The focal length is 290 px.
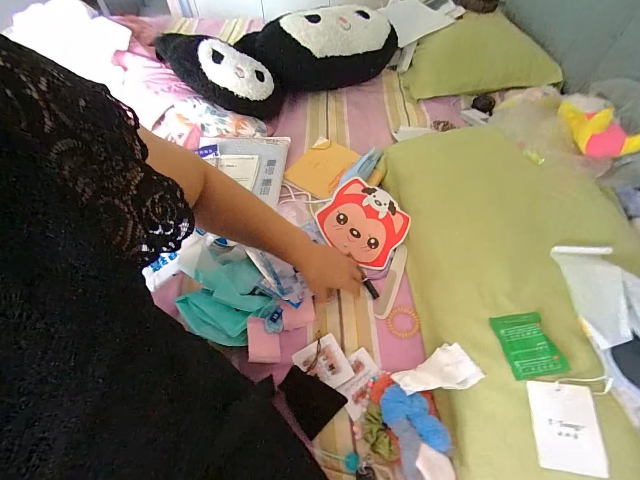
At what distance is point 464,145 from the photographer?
0.58 meters

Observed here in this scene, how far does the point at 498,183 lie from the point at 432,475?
1.554 ft

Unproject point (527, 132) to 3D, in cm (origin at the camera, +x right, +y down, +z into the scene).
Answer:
(41.4, -21.6, 58.5)

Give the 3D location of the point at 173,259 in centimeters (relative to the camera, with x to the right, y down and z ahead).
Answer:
(-25.2, 3.4, 49.9)

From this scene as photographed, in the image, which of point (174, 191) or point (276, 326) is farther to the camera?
point (276, 326)

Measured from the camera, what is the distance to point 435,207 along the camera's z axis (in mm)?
564

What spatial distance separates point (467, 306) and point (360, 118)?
2.108ft

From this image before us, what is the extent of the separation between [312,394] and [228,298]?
0.20 m

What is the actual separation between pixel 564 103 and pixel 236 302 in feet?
2.48

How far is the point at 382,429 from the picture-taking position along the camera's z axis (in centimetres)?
40.6

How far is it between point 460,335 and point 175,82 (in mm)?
867

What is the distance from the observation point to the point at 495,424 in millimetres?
379

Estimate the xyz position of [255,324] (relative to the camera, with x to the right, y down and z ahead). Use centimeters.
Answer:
(-10.8, 14.0, 48.2)

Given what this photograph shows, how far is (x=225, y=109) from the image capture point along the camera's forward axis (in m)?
0.74

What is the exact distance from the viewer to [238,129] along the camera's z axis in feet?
2.38

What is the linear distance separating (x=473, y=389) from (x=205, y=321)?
1.360ft

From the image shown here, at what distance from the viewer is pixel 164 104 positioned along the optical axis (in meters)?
0.76

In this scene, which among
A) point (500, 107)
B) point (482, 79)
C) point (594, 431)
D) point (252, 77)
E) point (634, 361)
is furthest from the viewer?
point (482, 79)

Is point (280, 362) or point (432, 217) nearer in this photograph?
point (280, 362)

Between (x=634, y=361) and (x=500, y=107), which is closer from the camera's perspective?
(x=634, y=361)

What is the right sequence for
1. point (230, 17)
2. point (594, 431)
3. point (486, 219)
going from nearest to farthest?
point (594, 431) < point (486, 219) < point (230, 17)

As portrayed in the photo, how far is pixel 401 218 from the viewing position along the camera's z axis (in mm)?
573

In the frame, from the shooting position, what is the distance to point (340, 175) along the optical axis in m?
0.68
